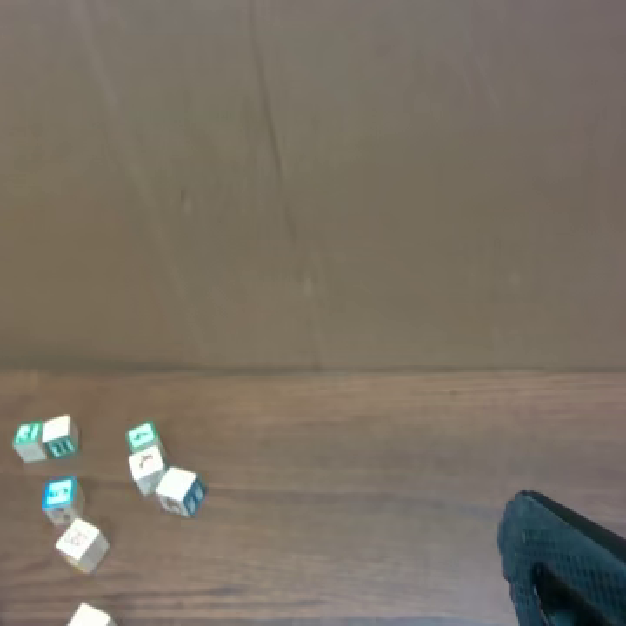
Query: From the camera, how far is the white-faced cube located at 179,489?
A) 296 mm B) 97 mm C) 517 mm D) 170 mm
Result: C)
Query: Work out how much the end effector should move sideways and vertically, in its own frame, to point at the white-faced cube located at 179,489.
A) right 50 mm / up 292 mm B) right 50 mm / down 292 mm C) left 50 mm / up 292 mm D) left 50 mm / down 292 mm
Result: D)
